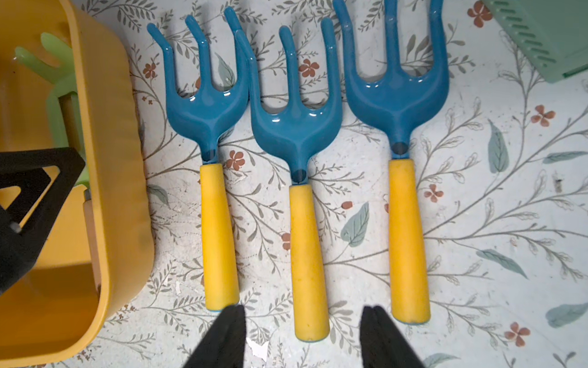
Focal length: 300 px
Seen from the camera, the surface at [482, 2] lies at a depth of 8.0 inches.
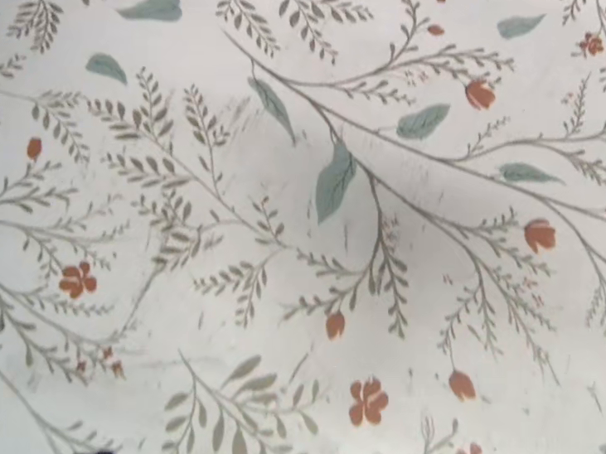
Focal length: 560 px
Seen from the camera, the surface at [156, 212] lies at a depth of 10.1 inches.
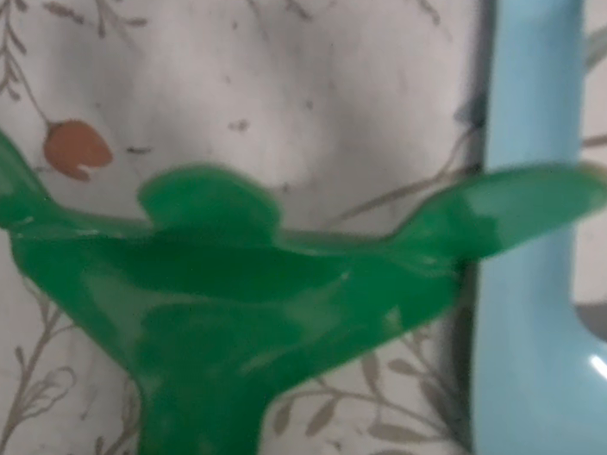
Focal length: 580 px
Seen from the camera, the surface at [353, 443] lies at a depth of 3.7 inches.
